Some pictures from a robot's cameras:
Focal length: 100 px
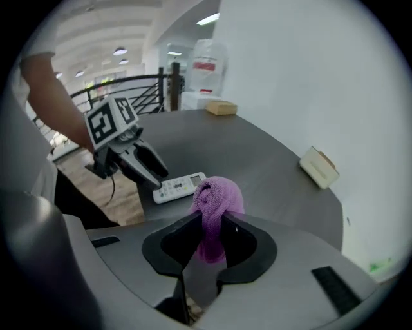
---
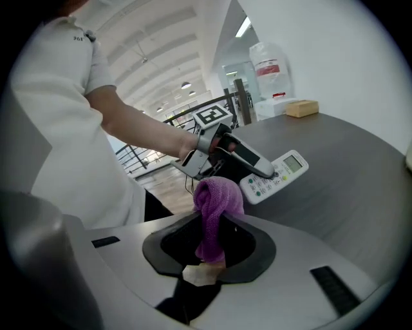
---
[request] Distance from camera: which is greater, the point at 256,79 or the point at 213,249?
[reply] the point at 256,79
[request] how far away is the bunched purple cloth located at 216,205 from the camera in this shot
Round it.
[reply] 4 inches
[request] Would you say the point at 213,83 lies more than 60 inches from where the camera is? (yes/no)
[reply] yes
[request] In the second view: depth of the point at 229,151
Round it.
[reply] 6 inches
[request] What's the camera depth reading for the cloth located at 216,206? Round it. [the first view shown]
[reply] 4 inches
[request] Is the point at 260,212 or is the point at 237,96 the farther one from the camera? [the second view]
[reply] the point at 237,96
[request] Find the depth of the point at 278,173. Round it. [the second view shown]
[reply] 5 inches
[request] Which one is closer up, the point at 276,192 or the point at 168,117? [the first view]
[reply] the point at 276,192
